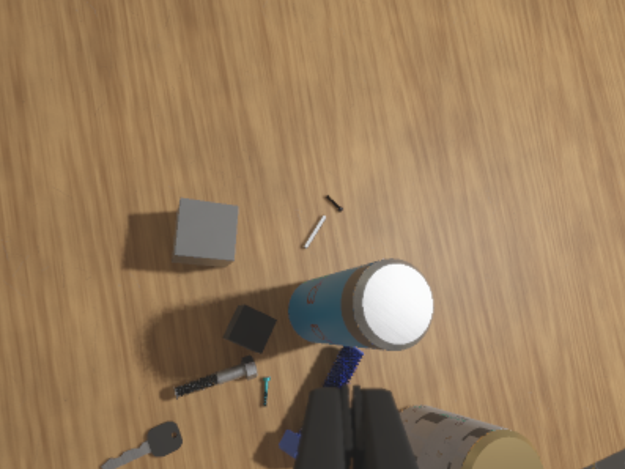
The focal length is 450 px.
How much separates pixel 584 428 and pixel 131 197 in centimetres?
49.2

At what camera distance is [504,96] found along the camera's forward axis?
1.607 ft

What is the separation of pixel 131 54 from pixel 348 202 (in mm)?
208

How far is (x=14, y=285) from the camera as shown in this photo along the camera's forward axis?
306mm

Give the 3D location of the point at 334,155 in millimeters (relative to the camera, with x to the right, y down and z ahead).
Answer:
(20, -71, 405)

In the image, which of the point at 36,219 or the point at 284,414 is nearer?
the point at 36,219

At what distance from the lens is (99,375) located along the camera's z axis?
0.31 meters

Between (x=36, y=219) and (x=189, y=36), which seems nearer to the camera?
(x=36, y=219)

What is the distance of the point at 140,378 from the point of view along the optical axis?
319 mm

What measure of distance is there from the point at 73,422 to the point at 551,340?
439 millimetres

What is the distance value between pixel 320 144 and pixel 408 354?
0.671 feet

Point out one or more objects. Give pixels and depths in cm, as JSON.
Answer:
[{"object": "key", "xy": [153, 444], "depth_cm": 31.0}, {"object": "cube", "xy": [205, 233], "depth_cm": 31.4}, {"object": "bolt", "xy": [219, 376], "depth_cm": 32.5}, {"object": "block", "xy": [249, 328], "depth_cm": 32.4}, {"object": "can", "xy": [366, 307], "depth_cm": 24.1}]

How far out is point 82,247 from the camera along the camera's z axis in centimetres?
32.3

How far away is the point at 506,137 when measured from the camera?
1.575 feet

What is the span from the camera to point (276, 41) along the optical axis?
406mm

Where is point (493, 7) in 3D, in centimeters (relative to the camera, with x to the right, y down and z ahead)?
(20.4, -25.5, 50.8)

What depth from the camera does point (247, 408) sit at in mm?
339
